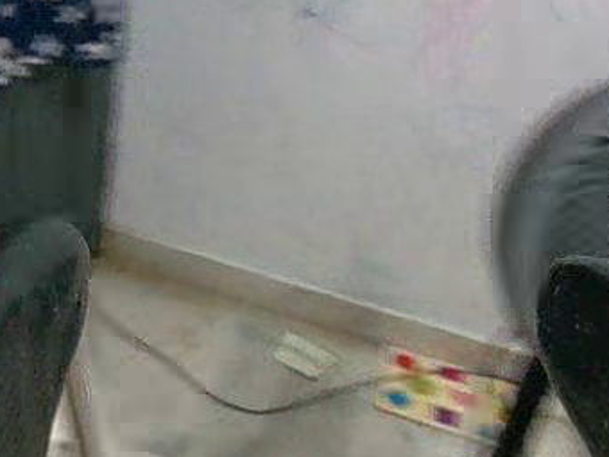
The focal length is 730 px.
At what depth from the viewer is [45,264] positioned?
8.3 centimetres

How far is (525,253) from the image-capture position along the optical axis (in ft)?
1.81

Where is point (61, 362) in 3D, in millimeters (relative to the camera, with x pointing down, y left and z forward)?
(17, 31, 90)

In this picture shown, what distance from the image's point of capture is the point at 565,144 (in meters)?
0.53

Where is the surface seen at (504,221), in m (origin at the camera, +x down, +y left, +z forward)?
(-0.005, -0.150, 0.556)

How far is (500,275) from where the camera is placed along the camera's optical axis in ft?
1.85

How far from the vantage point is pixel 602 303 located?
9.1 centimetres

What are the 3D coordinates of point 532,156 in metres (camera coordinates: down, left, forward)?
(-0.053, -0.169, 0.548)

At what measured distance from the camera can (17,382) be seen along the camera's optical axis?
0.07 m

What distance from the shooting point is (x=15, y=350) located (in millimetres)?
71

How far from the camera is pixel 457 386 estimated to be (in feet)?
4.55

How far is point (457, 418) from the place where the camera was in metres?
1.31
